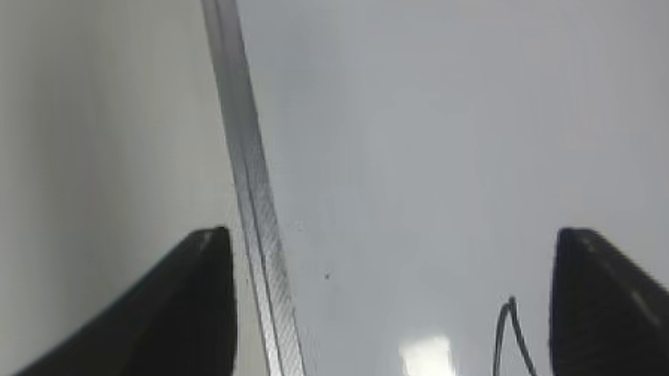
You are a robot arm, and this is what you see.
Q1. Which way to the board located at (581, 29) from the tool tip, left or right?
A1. Right

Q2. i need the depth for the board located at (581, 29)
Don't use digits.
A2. Four hundred twenty-one millimetres

